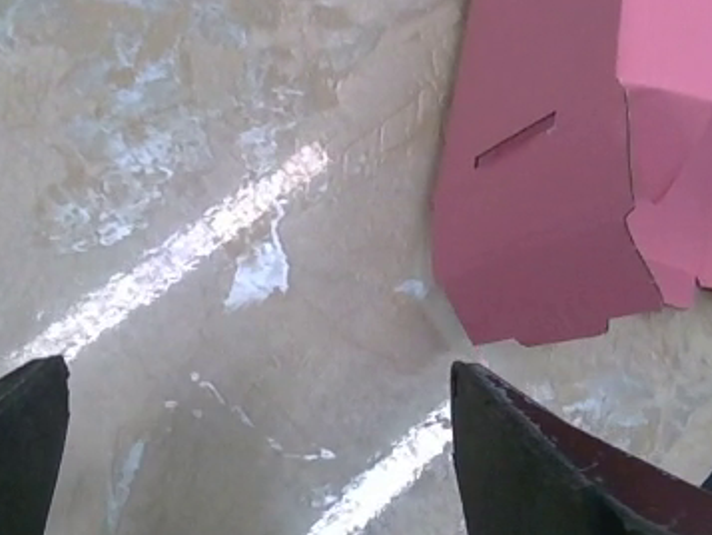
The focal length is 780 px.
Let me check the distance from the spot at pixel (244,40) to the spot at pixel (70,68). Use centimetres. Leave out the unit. 5.5
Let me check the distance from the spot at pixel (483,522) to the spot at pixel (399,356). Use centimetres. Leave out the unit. 11.1
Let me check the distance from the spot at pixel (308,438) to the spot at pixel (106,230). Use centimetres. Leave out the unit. 8.2
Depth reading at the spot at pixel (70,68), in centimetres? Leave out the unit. 22.6
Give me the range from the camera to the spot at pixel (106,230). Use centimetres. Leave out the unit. 21.7
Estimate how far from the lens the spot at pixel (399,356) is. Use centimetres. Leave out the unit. 23.6
